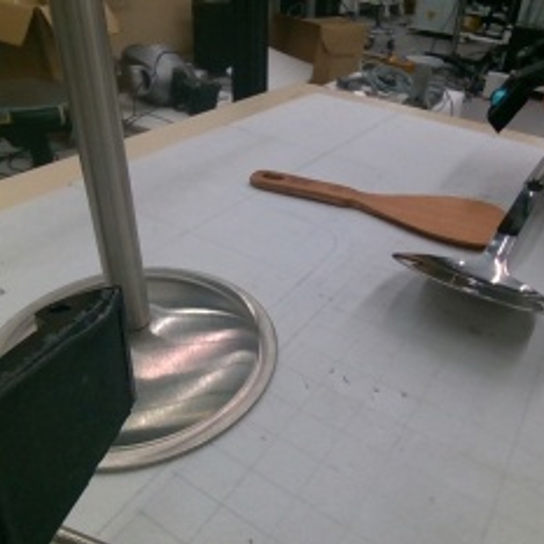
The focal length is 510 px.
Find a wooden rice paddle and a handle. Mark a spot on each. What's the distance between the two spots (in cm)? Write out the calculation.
Wooden rice paddle: pixel (458, 220), depth ≈ 40.6 cm
Handle: pixel (286, 183), depth ≈ 43.4 cm
Gap across the image ≈ 14.5 cm
Depth gap = 43.4 − 40.6 = 2.8 cm
Distance = √(gap across the image² + depth gap²) = √(14.5² + 2.8²) = 14.8 cm
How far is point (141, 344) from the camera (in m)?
0.26
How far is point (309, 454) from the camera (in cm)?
22.4
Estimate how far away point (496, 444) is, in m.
0.24
